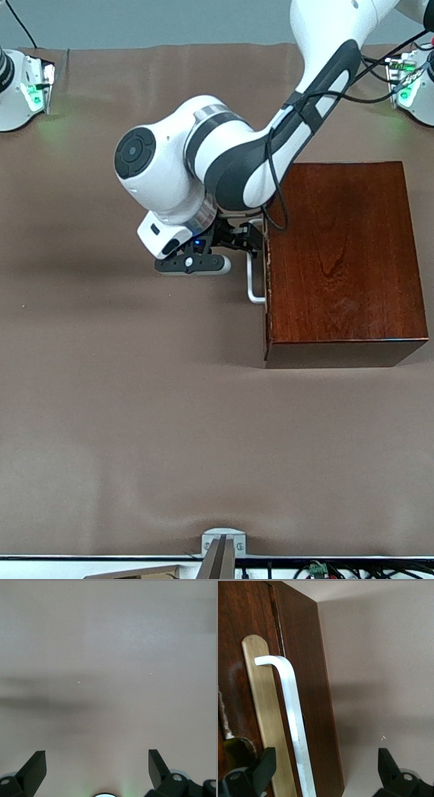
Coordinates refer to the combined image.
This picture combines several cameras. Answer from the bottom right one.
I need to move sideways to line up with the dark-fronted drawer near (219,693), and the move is 3.0 inches to the left.
